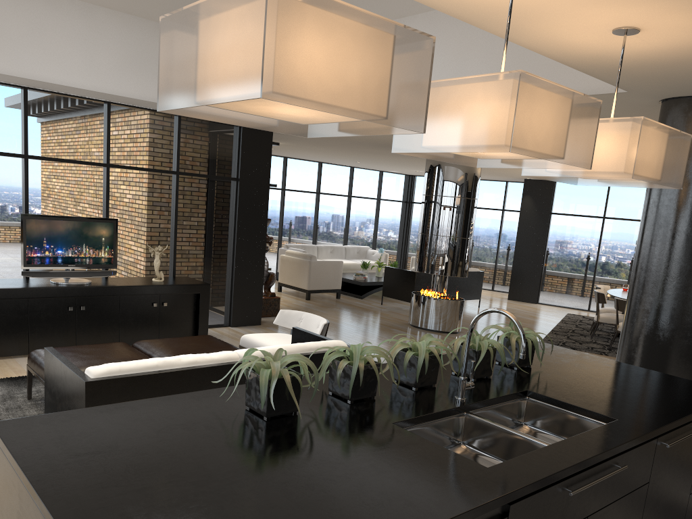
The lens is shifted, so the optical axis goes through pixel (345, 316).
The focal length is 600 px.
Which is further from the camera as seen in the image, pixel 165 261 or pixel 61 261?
pixel 165 261

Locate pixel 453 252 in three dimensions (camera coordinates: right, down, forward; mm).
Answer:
(1620, -972, 9023)

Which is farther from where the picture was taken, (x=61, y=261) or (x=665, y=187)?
(x=61, y=261)

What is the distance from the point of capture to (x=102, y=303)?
652cm

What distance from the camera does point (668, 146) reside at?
8.82 feet

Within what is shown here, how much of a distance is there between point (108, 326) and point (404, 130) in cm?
568

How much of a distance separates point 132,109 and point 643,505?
671 cm

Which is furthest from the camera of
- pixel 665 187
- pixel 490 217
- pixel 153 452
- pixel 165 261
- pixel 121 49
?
pixel 490 217

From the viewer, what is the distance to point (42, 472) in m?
1.57

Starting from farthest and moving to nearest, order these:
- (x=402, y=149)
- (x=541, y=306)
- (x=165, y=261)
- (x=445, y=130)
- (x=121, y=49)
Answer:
1. (x=541, y=306)
2. (x=165, y=261)
3. (x=121, y=49)
4. (x=402, y=149)
5. (x=445, y=130)

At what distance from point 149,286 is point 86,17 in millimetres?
2768

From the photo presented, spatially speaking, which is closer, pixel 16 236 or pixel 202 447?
pixel 202 447

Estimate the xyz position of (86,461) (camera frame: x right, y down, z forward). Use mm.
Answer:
(-718, 402, 1652)

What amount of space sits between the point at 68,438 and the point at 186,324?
5554 mm

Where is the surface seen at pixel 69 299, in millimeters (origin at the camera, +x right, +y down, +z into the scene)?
(-2915, -179, 6284)

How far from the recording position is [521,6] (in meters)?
2.58

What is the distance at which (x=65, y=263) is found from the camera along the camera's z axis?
6.39 m

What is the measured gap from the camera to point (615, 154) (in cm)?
257

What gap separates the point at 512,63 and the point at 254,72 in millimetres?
3926

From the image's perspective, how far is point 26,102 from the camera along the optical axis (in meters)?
6.24

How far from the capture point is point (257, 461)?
5.73ft

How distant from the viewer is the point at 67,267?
21.0 feet

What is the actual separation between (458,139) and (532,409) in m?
1.31
